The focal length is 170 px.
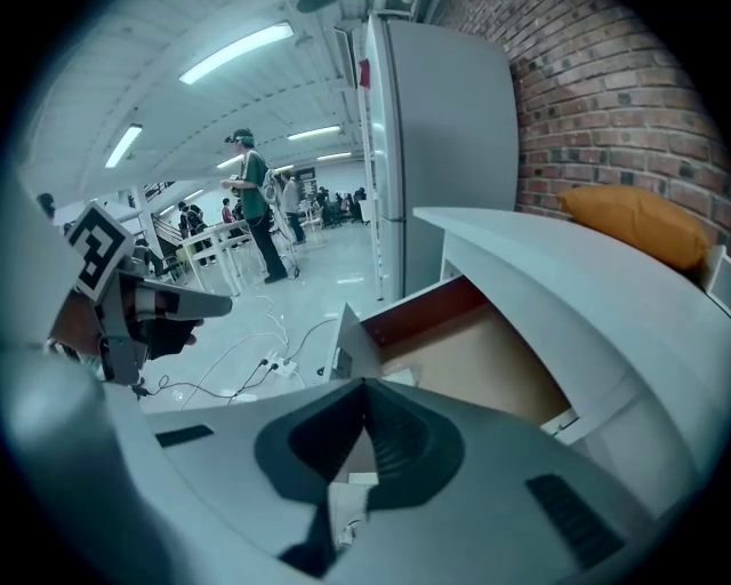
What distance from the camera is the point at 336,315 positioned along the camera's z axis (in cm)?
124.5

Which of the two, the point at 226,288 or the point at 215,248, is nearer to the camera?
the point at 215,248

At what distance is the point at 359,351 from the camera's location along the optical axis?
307 mm

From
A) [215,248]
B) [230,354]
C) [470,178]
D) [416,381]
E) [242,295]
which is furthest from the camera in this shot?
[242,295]

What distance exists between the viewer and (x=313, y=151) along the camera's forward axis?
379.9cm

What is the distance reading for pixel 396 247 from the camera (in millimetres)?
623

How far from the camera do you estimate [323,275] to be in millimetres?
1883

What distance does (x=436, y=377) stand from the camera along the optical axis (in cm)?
28.2

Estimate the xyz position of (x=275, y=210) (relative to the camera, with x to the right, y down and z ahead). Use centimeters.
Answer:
(-94.7, -83.2, 150.3)

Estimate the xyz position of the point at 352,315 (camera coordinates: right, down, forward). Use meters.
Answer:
(-0.038, 0.046, 0.354)

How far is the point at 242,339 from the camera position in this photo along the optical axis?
1.080 meters

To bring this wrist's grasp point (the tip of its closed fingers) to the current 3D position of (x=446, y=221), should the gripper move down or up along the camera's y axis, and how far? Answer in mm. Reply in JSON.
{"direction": "up", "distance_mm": 126}

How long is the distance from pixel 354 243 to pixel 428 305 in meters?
2.785

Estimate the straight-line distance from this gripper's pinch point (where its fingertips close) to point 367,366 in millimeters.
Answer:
213

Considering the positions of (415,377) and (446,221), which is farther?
(415,377)

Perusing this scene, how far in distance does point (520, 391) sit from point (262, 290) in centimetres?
210.0

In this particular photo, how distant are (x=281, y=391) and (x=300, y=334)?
1.370ft

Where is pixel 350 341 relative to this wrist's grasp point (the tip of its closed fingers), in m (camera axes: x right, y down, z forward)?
(-0.029, 0.030, 0.188)

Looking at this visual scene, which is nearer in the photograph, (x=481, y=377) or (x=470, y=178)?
(x=481, y=377)

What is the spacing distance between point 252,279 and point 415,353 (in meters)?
2.416

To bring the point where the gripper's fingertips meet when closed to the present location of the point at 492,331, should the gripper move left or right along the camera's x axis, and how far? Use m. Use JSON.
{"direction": "right", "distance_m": 0.238}

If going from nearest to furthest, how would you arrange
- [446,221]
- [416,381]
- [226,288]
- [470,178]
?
[446,221] → [416,381] → [470,178] → [226,288]

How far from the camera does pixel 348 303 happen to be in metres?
1.364

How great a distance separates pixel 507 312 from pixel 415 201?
1.675 ft

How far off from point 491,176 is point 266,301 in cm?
185.8

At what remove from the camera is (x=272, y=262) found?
180.1cm

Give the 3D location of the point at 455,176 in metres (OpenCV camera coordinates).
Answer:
(0.292, -0.405, 0.493)
